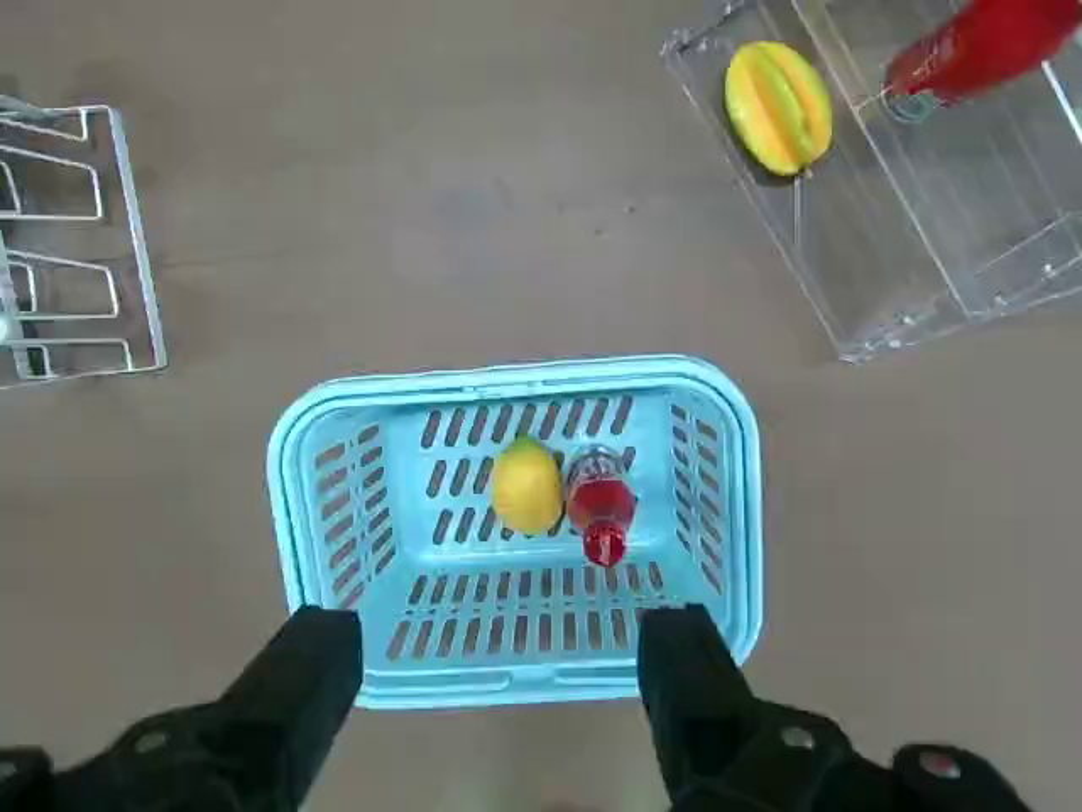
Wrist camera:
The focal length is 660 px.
What is the distance between the red drink bottle at (597, 506) and the blue basket at (727, 508), measured point to point, in centimetres? -> 8.9 cm
Can the hand, opened 40 cm, get around the blue basket? -> Yes
